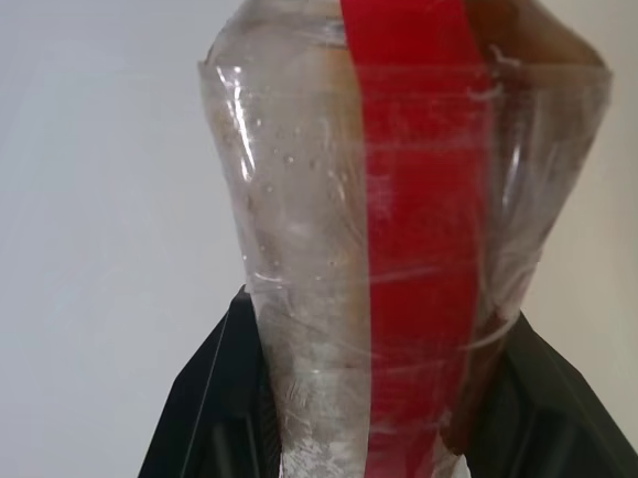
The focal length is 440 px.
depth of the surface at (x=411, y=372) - 6.2 cm.
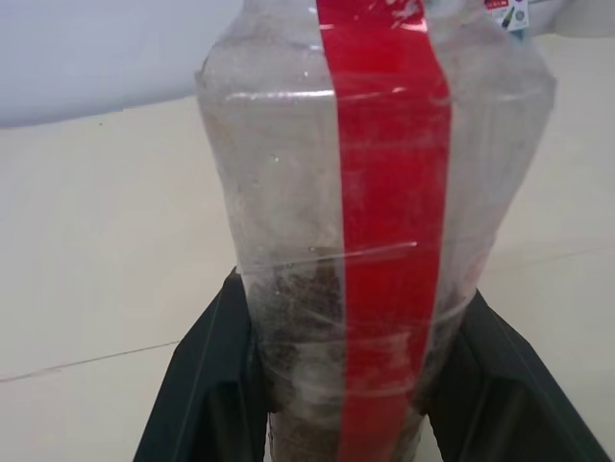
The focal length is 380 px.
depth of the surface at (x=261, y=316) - 6.4 cm.
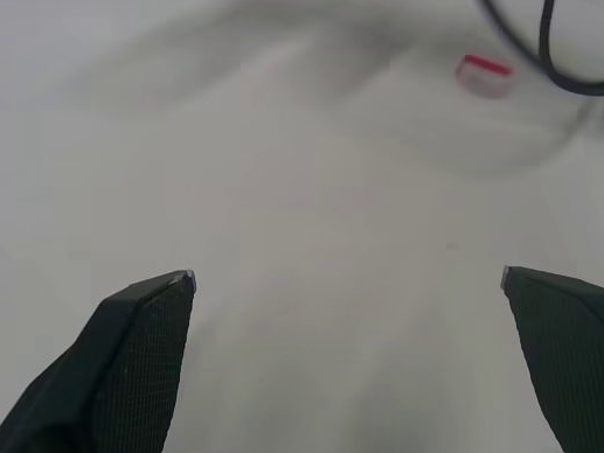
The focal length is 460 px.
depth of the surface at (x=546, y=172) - 25.6 cm.
